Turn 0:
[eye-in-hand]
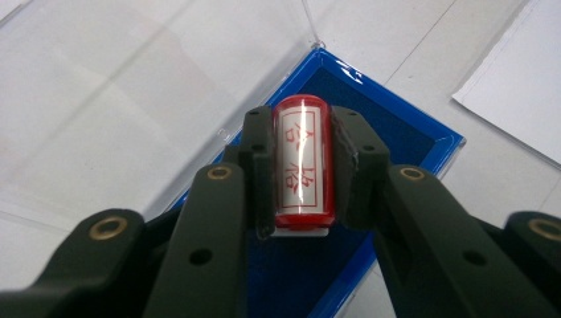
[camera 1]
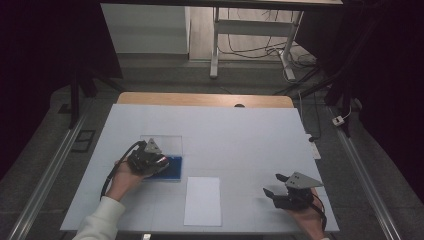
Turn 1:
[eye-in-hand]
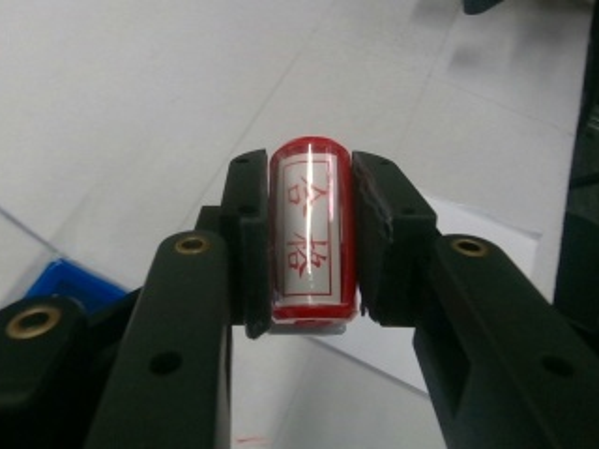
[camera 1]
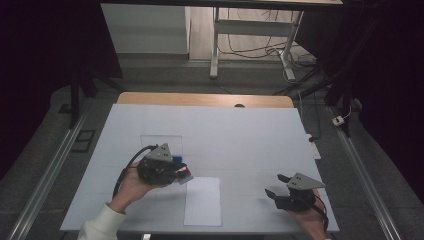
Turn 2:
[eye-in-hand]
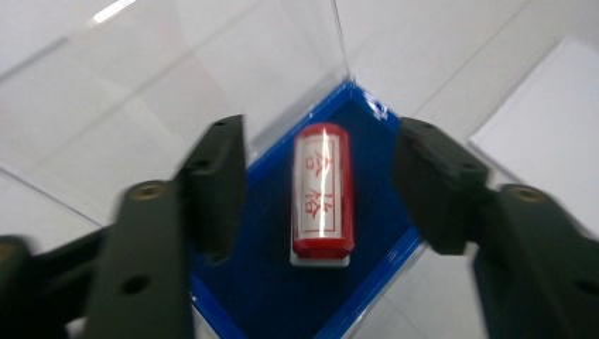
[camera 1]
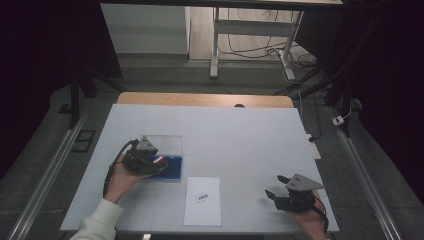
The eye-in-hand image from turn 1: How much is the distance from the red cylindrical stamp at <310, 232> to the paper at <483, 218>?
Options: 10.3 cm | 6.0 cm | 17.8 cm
17.8 cm
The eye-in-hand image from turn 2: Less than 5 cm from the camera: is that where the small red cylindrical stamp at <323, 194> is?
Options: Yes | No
No
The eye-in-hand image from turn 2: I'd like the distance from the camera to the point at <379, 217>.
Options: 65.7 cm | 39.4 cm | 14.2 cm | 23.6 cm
14.2 cm
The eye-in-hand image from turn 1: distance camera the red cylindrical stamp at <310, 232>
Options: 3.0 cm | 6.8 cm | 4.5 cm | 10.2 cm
10.2 cm
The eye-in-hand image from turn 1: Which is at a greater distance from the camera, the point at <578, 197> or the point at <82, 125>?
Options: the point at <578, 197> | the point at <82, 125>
the point at <578, 197>
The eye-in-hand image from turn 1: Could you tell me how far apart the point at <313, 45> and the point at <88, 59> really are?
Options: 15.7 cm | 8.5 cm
15.7 cm
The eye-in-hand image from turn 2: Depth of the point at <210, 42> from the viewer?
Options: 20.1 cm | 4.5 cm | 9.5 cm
20.1 cm
